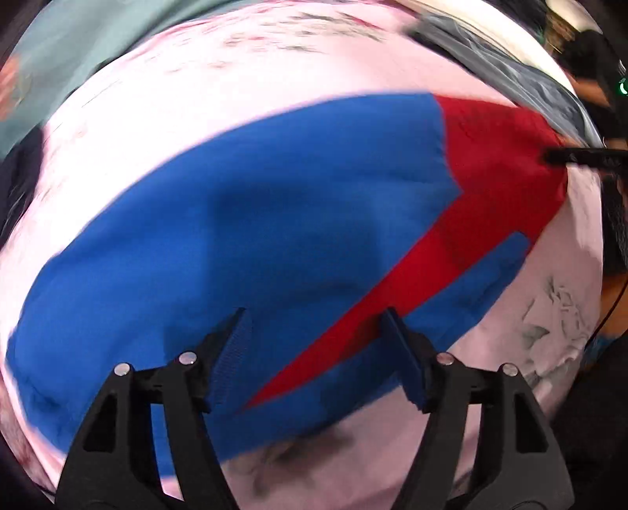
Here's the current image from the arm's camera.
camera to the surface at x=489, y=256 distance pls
12.8 cm

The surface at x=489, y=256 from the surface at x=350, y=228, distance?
9.7 cm

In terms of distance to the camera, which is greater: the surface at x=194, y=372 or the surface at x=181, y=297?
The surface at x=181, y=297

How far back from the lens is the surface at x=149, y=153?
17.9 cm

